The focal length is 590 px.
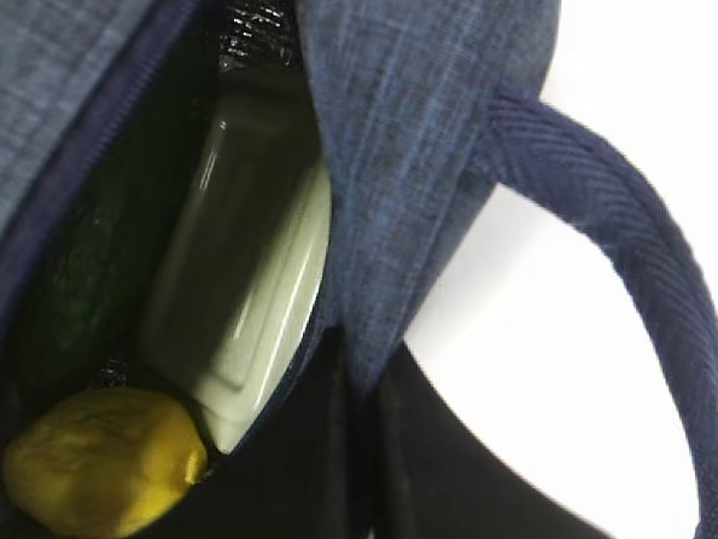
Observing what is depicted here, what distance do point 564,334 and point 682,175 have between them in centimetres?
9.1

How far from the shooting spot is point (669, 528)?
0.957 feet

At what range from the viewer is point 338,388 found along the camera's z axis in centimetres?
9.4

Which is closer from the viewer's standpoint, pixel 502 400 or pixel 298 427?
pixel 298 427

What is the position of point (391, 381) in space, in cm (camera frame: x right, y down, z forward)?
(0.5, 1.8, 9.6)

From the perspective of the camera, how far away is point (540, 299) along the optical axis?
282 mm

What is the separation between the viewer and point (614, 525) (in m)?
0.29

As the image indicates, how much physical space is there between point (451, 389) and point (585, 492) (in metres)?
0.08

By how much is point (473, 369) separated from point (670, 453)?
0.332 feet

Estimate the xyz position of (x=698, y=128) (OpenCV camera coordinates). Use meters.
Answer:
(0.155, -0.064, 0.268)

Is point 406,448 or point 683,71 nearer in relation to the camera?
point 406,448

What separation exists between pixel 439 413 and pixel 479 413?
8.45 inches

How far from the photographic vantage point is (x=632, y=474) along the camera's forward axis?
29.0 cm

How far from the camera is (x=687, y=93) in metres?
0.27

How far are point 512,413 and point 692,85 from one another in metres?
0.17

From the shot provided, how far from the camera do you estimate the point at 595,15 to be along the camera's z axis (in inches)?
10.42

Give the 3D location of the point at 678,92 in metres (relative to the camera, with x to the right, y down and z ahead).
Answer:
(0.146, -0.081, 0.267)

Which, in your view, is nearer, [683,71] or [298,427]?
[298,427]

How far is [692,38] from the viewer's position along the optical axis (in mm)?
264

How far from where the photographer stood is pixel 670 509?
29.1 centimetres

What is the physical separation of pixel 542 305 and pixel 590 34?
126mm
